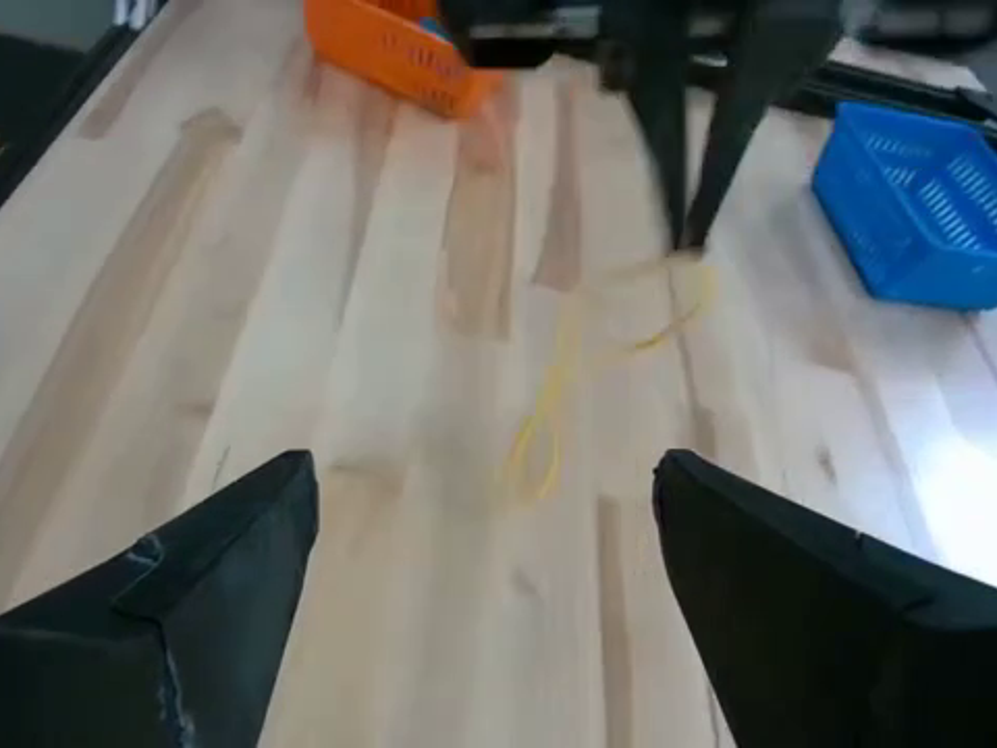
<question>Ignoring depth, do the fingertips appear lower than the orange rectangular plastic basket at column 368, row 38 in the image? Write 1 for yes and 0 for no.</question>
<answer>1</answer>
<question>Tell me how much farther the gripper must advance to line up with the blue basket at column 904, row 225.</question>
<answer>32.1 cm</answer>
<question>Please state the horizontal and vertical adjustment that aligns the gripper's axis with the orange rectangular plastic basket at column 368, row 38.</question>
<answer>5.5 cm left and 10.4 cm up</answer>
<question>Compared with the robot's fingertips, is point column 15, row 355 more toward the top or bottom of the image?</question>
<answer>top</answer>
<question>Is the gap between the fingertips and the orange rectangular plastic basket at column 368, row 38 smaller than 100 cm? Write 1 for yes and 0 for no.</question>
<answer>1</answer>
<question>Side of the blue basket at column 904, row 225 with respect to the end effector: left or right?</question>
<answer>right</answer>
